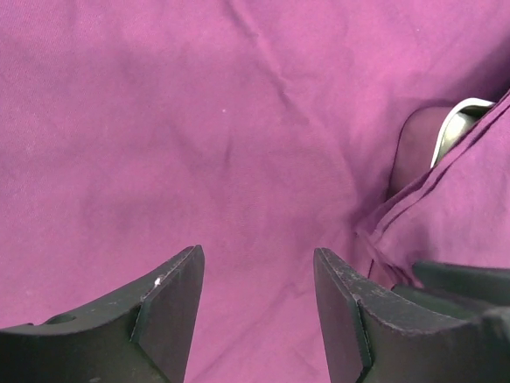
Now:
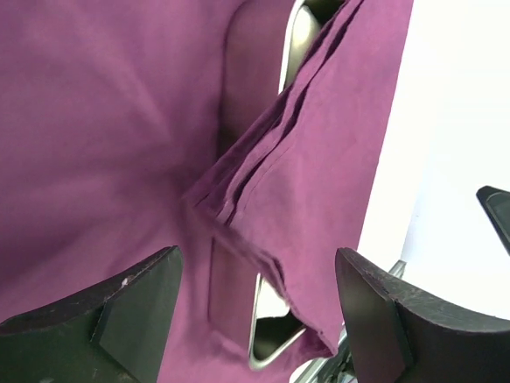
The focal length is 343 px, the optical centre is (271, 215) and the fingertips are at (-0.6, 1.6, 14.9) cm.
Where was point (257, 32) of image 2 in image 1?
[422, 130]
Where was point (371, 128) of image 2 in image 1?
out of view
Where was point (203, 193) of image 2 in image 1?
[366, 226]
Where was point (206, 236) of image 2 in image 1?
[369, 258]
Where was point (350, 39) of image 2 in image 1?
[495, 132]
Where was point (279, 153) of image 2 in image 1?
[418, 207]
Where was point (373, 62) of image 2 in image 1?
out of view
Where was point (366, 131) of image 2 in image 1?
out of view
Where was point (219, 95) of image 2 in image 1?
[391, 168]
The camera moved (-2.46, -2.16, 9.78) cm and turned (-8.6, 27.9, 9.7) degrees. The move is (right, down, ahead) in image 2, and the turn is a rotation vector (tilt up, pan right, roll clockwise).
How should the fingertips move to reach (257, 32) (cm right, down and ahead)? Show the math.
Same point in image 1: (422, 130)
Lens distortion: small
Without the rotation = (422, 130) rotated by (8.6, -27.9, -9.7) degrees = (229, 71)
Disparity in y = 71 - 32 = 39 px
Pixels from centre = 71 - 215 = -144 px
Depth = (focal length · move down - pixels from centre · move ahead) / disparity = (343 · (-2.16) - (-144) · 9.78) / 39 = (-740.88 - (-1408.32)) / 39 = 667.44 / 39 = 17.1 cm
Right of the camera = (x - centre x) · depth / focal length = (257 - 271) · 17.1 / 343 = -0.7 cm
Down from the camera = (y - centre y) · depth / focal length = (32 - 215) · 17.1 / 343 = -9.1 cm
From the fingertips = (right, down, depth) - fingertips = (-0.7, -9.1, 17.1) - (-0.6, 1.6, 14.9) = (-0.1, -10.7, 2.2) cm
Would closing now pinch that exact spot? no
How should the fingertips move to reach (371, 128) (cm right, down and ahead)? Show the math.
Same point in image 1: out of view, so can't triangulate
Estimated depth ≈ 26.4 cm
Right of the camera = (x - centre x) · depth / focal length = (371 - 271) · 26.4 / 343 = 7.7 cm
Down from the camera = (y - centre y) · depth / focal length = (128 - 215) · 26.4 / 343 = -6.7 cm
From the fingertips = (right, down, depth) - fingertips = (7.7, -6.7, 26.4) - (-0.6, 1.6, 14.9) = (8.3, -8.3, 11.5) cm
Would closing now pinch that exact spot? no
